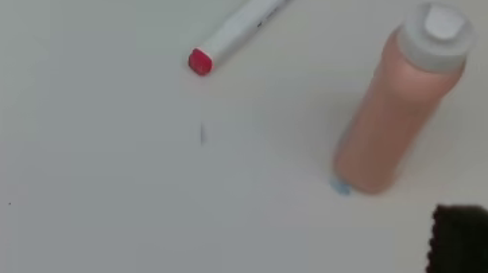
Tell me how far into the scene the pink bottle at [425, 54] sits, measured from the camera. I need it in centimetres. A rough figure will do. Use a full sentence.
The pink bottle at [425, 54] appears at a camera distance of 32 cm.
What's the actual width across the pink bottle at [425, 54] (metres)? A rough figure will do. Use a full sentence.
The pink bottle at [425, 54] is approximately 0.03 m in width.
